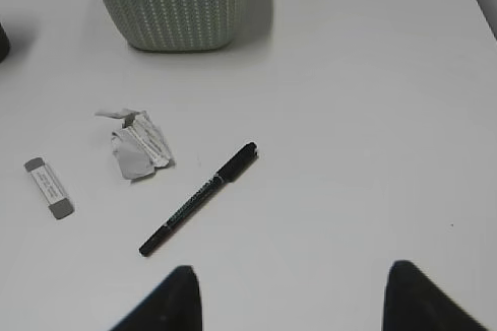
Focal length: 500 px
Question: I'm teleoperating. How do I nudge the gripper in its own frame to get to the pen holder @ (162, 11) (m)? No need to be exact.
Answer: 0.12 m to the left, 0.04 m up and 0.42 m forward, relative to the hand.

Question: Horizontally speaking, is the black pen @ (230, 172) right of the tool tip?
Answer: no

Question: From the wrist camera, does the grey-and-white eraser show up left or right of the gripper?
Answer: I'm going with left.

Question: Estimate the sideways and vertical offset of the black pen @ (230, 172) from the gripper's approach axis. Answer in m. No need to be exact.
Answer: The sideways and vertical offset from the gripper's axis to the black pen @ (230, 172) is 0.05 m to the left and 0.08 m down.

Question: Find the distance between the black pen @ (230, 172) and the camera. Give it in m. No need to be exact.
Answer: It's about 0.43 m away.

